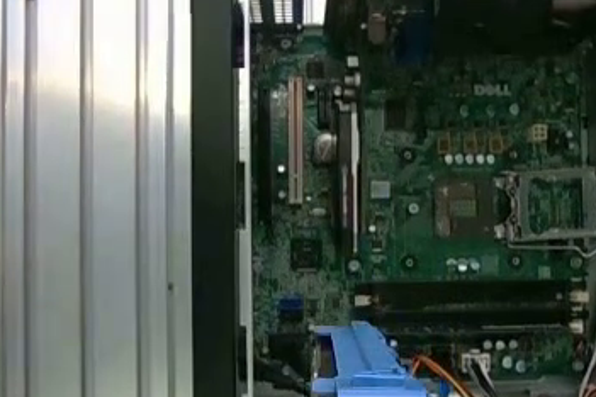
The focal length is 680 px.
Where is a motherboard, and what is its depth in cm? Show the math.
Position in the image: (427, 192)
Edge pixels: (408, 358), (431, 62)
Apparent span = √((431 - 408)² + (358 - 62)²) = 297 px
Physical span ≈ 20.7 cm
Depth = focal length · physical span / apparent span = 680 · 20.7 / 297 = 47.4 cm
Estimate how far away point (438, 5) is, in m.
0.36
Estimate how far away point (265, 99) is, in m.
0.47
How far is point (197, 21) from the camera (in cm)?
31.2
